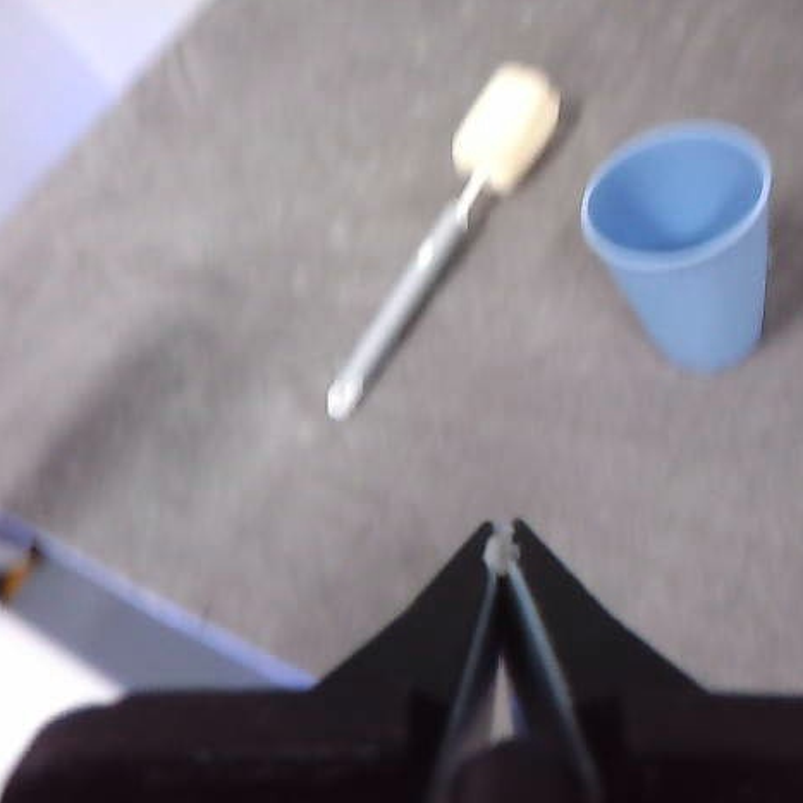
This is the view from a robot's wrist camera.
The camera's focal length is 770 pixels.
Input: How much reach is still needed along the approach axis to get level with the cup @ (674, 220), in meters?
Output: 0.282
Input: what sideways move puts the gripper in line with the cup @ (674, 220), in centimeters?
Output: 8.7 right
